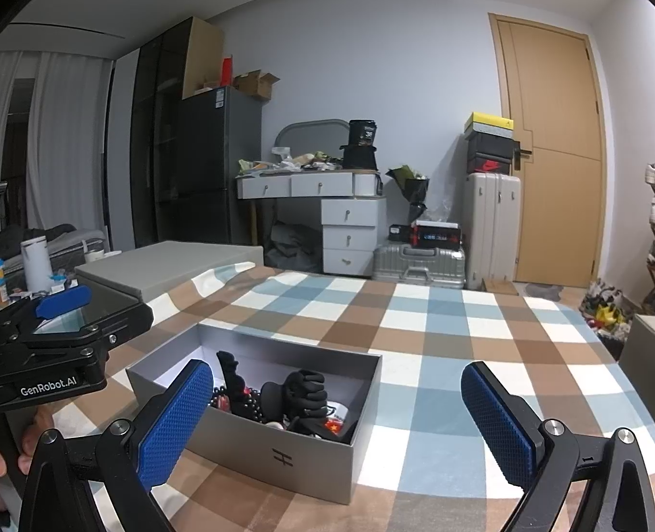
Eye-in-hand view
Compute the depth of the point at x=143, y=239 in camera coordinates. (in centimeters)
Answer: I'd say 242.7 cm.
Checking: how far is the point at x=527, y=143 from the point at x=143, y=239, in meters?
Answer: I'd say 3.295 m.
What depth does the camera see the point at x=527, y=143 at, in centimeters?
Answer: Looks like 160.4 cm.
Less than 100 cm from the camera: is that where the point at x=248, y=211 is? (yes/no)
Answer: No.
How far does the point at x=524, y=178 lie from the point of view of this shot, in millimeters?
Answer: The camera is 1680 mm from the point at x=524, y=178.
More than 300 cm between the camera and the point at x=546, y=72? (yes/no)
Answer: No.
